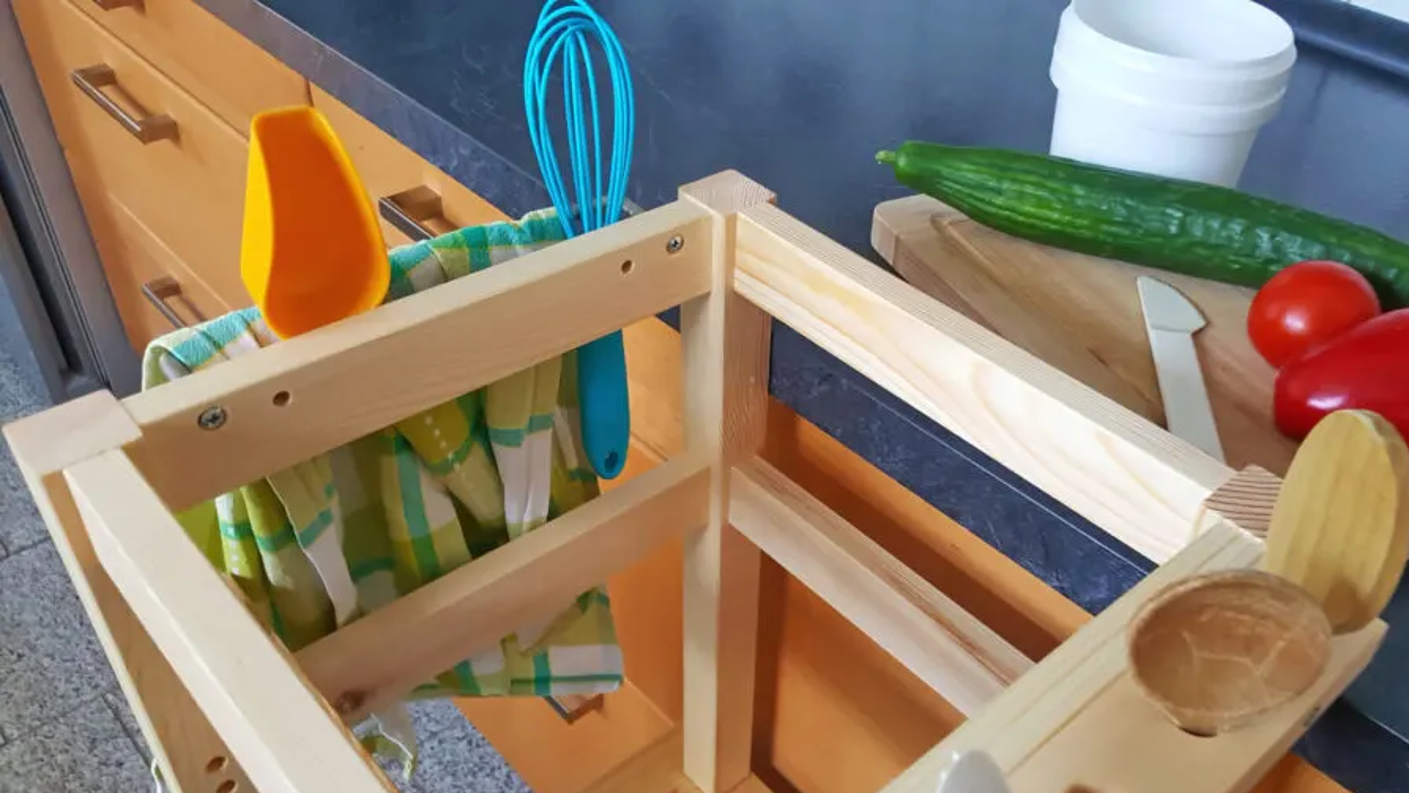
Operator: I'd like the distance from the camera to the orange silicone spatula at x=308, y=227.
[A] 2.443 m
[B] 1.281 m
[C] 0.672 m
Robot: [C]
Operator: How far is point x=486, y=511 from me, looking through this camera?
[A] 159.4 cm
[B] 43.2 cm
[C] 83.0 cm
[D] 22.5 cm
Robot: [C]
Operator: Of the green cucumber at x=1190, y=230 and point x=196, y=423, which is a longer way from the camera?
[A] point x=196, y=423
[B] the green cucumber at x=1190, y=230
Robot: [B]
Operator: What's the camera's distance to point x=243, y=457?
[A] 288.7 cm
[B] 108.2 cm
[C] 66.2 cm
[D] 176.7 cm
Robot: [C]
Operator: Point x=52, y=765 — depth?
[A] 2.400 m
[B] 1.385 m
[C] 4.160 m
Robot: [B]
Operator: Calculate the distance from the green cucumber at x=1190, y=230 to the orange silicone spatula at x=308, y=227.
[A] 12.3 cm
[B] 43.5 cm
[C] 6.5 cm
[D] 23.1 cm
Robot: [B]
